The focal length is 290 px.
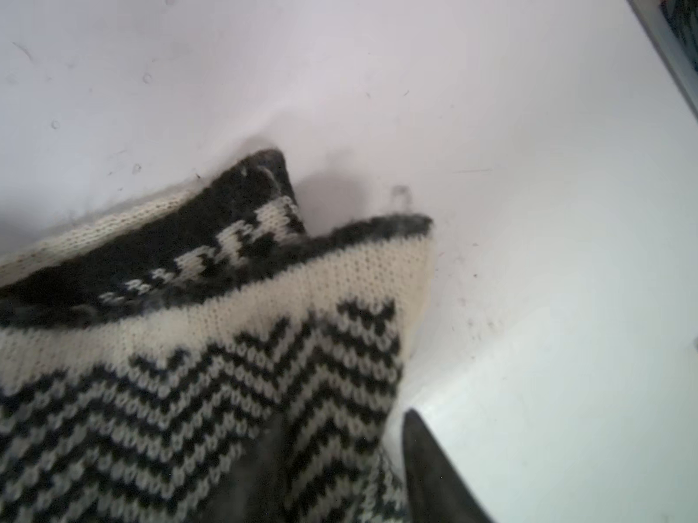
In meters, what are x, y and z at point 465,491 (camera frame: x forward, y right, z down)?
(0.057, 0.022, 0.041)

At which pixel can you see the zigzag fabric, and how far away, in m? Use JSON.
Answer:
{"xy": [193, 362], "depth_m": 0.109}

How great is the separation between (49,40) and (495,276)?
206 mm

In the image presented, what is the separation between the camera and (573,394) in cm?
13.8

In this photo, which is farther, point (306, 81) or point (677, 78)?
point (677, 78)

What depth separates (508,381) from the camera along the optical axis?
13.4 cm

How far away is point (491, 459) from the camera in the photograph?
0.13m

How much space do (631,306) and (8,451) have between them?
10.32 inches

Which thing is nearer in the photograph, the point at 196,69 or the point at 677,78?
the point at 196,69

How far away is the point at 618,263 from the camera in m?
0.14

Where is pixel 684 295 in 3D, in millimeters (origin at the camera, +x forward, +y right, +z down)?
(148, 162, 15)

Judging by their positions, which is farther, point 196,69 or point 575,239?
point 575,239

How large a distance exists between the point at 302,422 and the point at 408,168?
101 millimetres

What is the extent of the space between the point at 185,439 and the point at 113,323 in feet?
0.16

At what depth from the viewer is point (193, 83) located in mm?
119

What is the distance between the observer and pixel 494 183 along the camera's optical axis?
13.6 cm

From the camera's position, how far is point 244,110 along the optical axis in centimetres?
12.1

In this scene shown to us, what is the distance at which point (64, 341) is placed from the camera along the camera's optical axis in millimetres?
104
